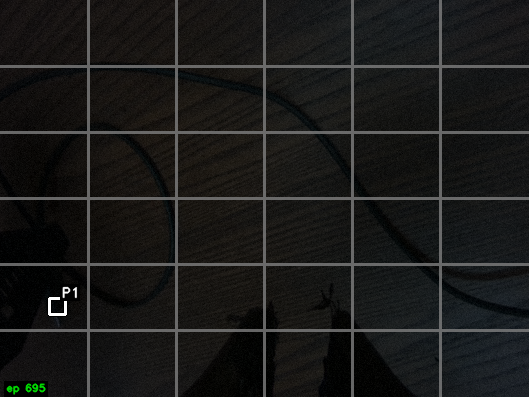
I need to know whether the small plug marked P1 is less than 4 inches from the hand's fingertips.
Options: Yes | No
No
